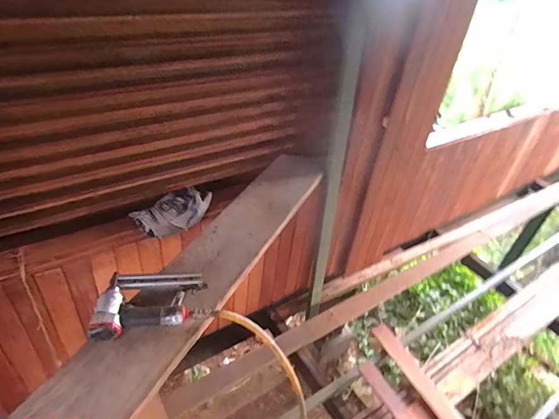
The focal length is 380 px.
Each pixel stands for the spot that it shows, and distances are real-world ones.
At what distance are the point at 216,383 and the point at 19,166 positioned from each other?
986 millimetres

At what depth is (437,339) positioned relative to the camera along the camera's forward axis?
8.524ft

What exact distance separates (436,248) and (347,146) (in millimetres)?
1142

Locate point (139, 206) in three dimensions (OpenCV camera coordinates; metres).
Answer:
(-0.450, -0.009, 1.228)

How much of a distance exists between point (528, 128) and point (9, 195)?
99.61 inches

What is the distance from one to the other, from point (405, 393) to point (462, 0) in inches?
55.00

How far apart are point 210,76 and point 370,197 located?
851mm

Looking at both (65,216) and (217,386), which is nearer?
(65,216)

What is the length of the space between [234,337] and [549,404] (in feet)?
4.099

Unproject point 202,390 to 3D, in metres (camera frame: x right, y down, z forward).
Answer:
(-0.286, 0.674, 1.414)

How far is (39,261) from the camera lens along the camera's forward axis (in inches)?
39.16

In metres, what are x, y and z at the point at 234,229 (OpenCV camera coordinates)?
(-0.129, 0.058, 1.102)

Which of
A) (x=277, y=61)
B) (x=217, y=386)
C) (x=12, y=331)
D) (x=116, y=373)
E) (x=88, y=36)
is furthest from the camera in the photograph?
(x=217, y=386)

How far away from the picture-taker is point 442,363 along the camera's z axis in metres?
1.602

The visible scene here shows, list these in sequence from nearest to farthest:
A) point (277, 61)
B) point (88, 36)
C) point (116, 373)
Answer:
point (116, 373) → point (88, 36) → point (277, 61)

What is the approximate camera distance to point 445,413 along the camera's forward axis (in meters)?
1.417

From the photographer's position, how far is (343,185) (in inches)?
60.37

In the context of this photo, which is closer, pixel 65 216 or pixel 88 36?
pixel 88 36

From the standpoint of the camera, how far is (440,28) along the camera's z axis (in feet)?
4.040

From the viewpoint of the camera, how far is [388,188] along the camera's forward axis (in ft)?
5.351

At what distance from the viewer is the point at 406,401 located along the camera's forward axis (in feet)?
4.724

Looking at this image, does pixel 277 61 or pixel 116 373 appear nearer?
pixel 116 373

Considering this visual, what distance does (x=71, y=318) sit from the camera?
1.092 meters
